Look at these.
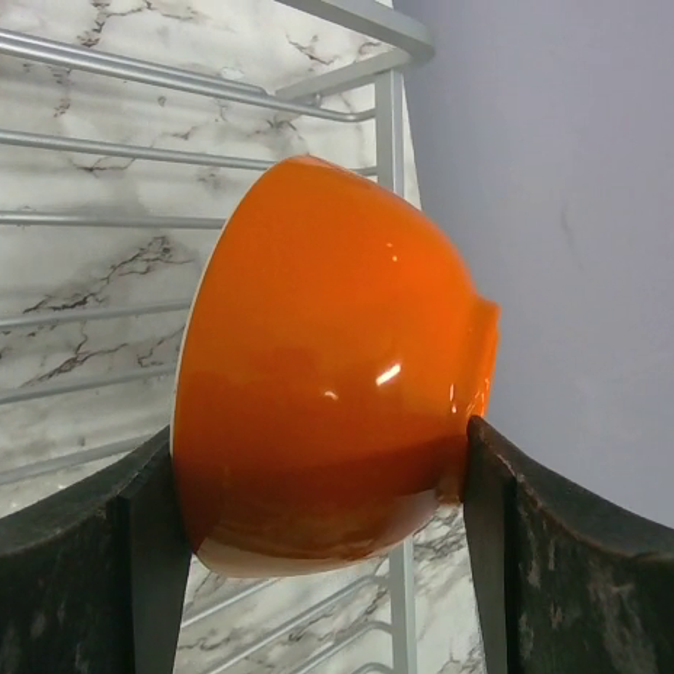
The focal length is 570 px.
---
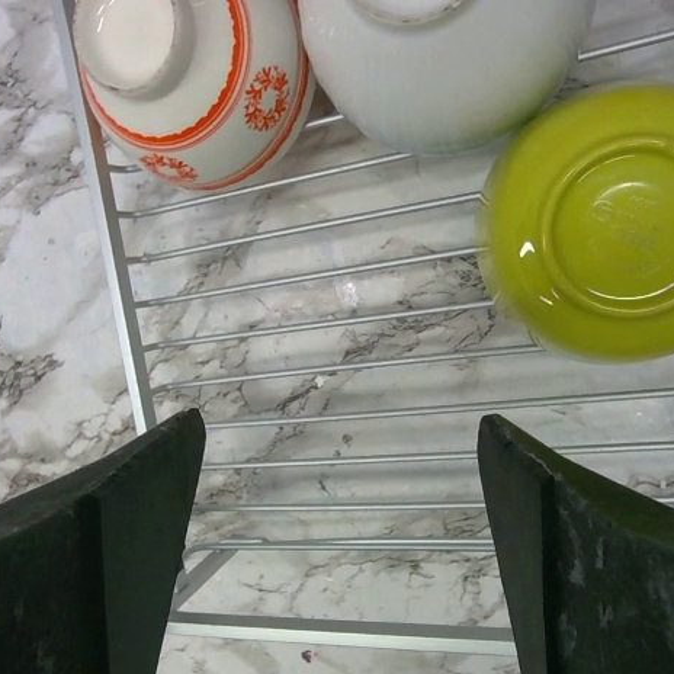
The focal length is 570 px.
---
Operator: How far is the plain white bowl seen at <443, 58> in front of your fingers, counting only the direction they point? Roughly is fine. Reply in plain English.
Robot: Around 12 cm forward.
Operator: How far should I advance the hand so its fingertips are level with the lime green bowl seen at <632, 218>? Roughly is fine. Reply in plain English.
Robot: It's 7 cm.
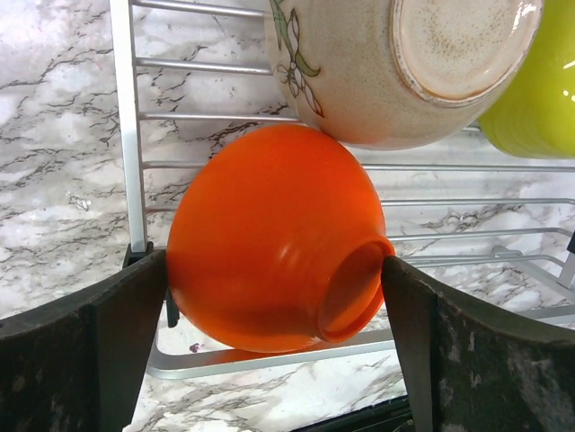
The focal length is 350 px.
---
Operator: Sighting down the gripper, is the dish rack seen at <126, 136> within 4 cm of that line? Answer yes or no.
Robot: No.
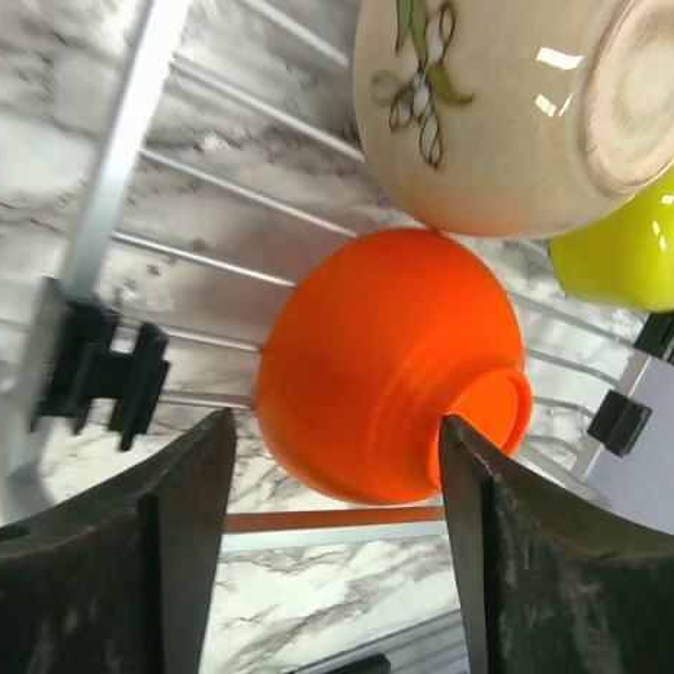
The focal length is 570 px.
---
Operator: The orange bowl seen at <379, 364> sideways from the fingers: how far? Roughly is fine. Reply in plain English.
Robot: 1 cm right.
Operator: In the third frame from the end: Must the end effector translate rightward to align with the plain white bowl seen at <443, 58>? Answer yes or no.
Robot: Yes.
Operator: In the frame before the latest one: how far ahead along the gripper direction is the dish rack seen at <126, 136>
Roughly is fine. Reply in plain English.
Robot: Close to 4 cm.
